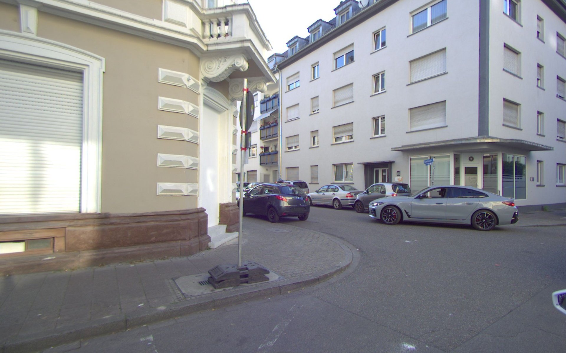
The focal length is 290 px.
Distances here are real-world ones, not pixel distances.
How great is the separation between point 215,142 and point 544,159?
20.8 metres

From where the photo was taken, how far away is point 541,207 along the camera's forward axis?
17010mm

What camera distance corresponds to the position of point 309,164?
972 inches

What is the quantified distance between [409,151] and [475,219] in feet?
25.3

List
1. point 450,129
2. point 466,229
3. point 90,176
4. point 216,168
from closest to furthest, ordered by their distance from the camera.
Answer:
point 90,176
point 216,168
point 466,229
point 450,129

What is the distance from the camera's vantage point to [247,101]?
4406mm

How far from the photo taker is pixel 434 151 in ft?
51.3

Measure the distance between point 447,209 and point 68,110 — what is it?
35.2ft

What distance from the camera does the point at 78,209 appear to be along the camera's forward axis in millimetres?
5064

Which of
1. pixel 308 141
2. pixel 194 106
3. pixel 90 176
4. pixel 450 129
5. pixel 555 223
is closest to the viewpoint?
pixel 90 176

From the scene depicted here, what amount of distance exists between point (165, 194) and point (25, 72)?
291 centimetres

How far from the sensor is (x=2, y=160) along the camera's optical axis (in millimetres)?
4667

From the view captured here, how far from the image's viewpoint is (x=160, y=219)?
5586 millimetres

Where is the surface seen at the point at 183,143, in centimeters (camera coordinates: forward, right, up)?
(596, -210, 70)

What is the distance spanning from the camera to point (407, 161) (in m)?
16.9

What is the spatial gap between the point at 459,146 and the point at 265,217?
10346mm

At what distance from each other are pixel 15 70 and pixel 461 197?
1177 centimetres

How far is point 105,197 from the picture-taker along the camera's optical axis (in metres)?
5.18

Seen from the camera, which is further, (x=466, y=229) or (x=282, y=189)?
(x=282, y=189)

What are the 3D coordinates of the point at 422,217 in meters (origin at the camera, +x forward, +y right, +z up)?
(10.16, 4.81, -1.30)

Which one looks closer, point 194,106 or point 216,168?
point 194,106

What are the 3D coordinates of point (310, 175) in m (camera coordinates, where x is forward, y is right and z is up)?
(24.57, 2.17, 0.23)

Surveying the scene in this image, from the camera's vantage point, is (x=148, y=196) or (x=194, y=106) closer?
(x=148, y=196)
